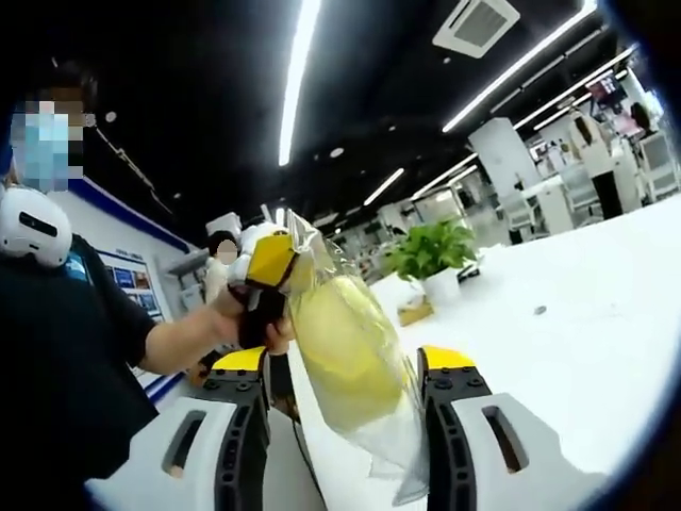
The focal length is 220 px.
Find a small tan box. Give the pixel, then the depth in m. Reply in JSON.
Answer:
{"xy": [413, 312], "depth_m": 0.767}

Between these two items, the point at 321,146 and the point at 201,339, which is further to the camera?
the point at 321,146

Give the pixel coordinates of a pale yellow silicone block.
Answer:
(346, 351)

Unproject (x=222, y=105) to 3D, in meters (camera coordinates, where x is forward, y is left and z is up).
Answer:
(1.761, 1.266, 1.540)

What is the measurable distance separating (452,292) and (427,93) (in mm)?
3337

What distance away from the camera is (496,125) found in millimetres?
3777

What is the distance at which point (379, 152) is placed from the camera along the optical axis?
4070 mm

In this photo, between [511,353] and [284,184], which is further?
[284,184]

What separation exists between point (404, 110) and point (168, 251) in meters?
4.179

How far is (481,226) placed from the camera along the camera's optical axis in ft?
14.878

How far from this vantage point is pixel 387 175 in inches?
199.39

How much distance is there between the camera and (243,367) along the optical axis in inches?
3.30

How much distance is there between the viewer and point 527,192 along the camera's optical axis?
2294 mm

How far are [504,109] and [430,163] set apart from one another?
8.393ft

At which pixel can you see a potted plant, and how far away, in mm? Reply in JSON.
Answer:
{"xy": [431, 256], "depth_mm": 748}

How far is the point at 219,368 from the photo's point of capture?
0.264 feet

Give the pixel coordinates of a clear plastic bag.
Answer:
(376, 426)

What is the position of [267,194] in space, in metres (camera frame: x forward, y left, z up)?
(3.864, 1.373, 1.048)

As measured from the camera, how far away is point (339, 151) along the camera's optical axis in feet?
11.772

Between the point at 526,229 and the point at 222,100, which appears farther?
the point at 526,229

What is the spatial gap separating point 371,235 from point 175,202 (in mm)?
4224

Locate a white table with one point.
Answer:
(596, 319)
